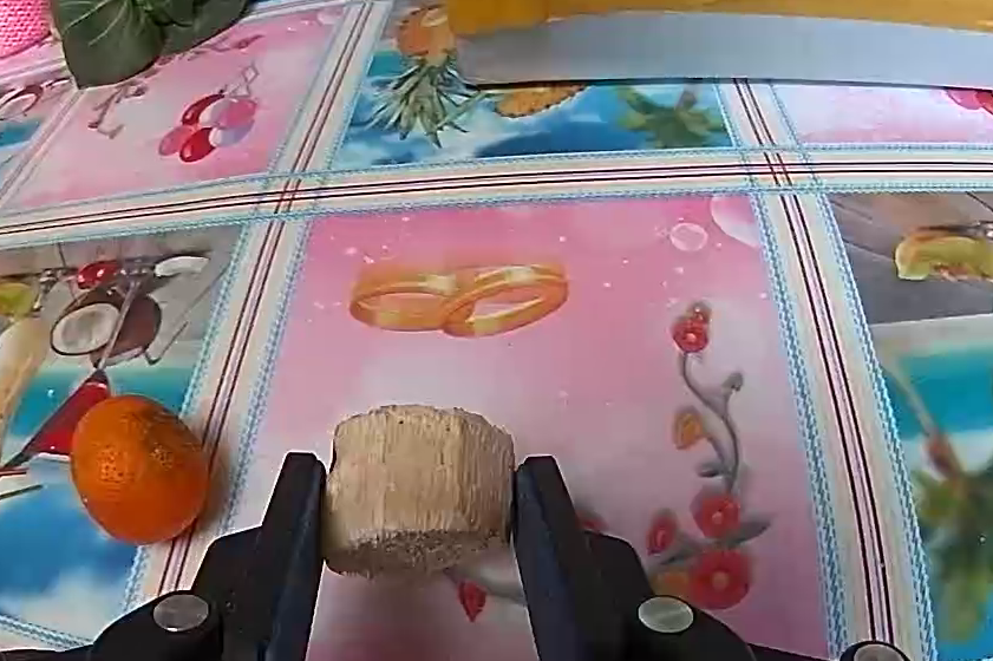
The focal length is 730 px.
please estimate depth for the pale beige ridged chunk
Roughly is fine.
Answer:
11 centimetres
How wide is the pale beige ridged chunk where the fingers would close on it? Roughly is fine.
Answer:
3 centimetres
